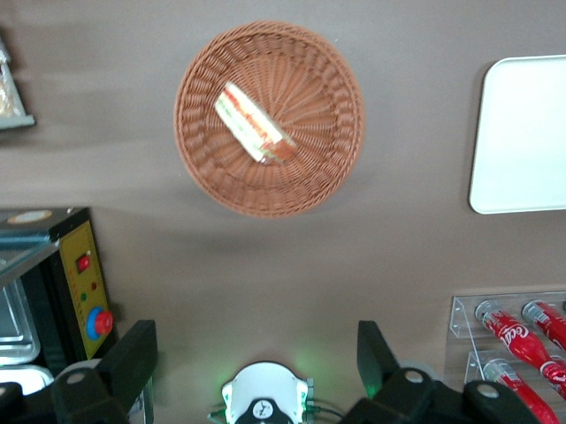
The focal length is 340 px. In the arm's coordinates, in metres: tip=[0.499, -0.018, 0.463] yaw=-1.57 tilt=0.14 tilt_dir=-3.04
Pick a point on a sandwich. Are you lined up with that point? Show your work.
Sandwich: pixel (256, 123)
Where the gripper would land: (272, 169)
Gap right in the image ~ -0.021 m
Gap up in the image ~ 0.080 m
Image right, in the arm's axes = (cos(yaw), sin(yaw)) = (cos(-1.57), sin(-1.57)) = (0.001, -1.000)
Image up, in the arm's axes = (-sin(yaw), cos(yaw)) = (1.000, 0.001)
Move = gap right * image right + gap up * image up = -0.021 * (0.001, -1.000) + 0.080 * (1.000, 0.001) = (0.080, 0.021) m
New position = tip + move = (0.499, -0.018) + (0.080, 0.021) = (0.579, 0.003) m
Length of the move = sqrt(0.080**2 + 0.021**2) = 0.083 m
Lined up (within 0.02 m)? 0.083 >= 0.02, so no
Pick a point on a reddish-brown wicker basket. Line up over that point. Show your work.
Reddish-brown wicker basket: pixel (309, 190)
Where the gripper would land: (272, 169)
Gap right in the image ~ 0.062 m
Gap up in the image ~ -0.033 m
Image right, in the arm's axes = (cos(yaw), sin(yaw)) = (cos(-1.57), sin(-1.57)) = (0.001, -1.000)
Image up, in the arm's axes = (-sin(yaw), cos(yaw)) = (1.000, 0.001)
Move = gap right * image right + gap up * image up = 0.062 * (0.001, -1.000) + (-0.033) * (1.000, 0.001) = (-0.033, -0.062) m
New position = tip + move = (0.499, -0.018) + (-0.033, -0.062) = (0.466, -0.080) m
Length of the move = sqrt((-0.033)**2 + (-0.062)**2) = 0.070 m
Lined up before the move (within 0.02 m)? 0.070 >= 0.02, so no
